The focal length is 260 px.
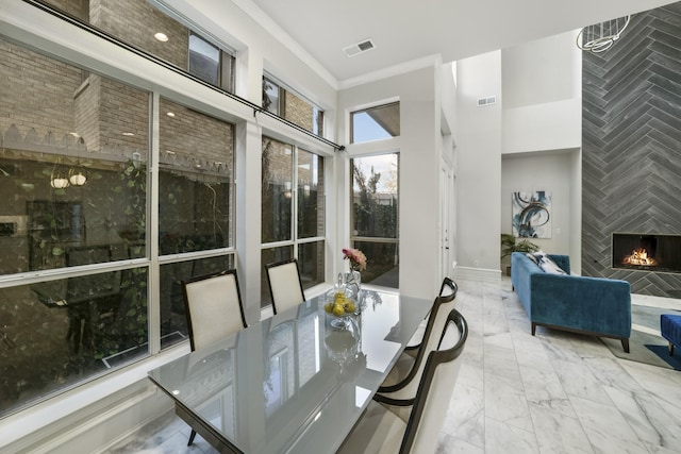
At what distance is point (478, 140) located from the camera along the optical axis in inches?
243

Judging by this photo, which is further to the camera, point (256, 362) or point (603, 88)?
point (603, 88)

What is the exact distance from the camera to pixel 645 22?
16.2 feet

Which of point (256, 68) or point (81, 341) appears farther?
point (256, 68)

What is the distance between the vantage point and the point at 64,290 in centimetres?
163

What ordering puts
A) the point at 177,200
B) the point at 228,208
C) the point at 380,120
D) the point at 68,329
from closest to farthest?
1. the point at 68,329
2. the point at 177,200
3. the point at 228,208
4. the point at 380,120

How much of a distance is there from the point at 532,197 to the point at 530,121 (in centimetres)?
179

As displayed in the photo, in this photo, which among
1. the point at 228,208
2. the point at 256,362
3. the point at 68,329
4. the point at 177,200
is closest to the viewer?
the point at 256,362

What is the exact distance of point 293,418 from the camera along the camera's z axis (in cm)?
97

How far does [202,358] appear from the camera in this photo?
1400 mm

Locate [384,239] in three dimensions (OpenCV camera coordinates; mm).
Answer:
(659, 191, 3922)

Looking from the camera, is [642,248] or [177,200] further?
[642,248]

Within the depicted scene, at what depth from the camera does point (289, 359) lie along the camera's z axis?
138cm

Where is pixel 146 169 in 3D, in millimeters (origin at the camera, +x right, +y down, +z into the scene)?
(-1476, -437, 1996)

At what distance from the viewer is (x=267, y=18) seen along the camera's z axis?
2.72m

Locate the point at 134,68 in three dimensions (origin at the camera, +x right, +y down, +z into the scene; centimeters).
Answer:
(-139, -107, 178)

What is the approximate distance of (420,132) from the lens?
3.45 m

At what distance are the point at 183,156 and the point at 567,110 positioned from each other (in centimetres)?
749

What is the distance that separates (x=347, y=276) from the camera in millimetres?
2230

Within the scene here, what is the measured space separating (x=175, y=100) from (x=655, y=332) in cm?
596

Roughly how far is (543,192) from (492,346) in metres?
5.14

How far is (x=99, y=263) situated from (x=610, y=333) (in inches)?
188

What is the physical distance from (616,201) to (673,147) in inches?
46.7
